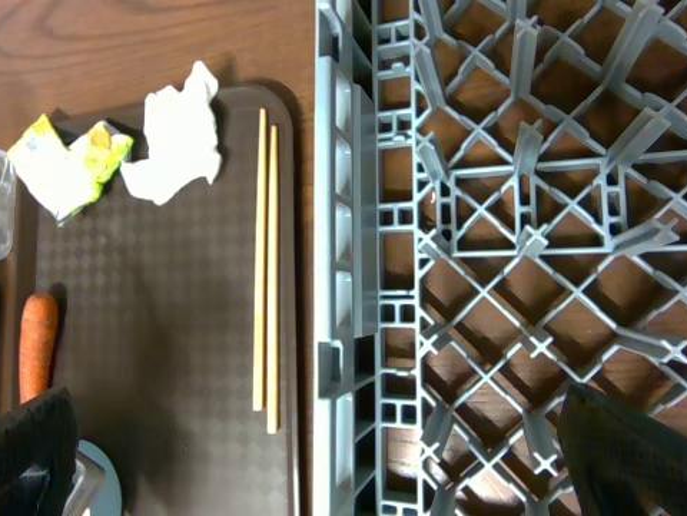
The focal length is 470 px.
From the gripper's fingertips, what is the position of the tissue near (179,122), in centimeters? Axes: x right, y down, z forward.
[-11.8, -14.4, 28.7]
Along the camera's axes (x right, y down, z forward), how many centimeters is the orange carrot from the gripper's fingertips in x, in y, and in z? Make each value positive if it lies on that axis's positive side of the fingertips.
[-25.8, 1.7, 32.5]
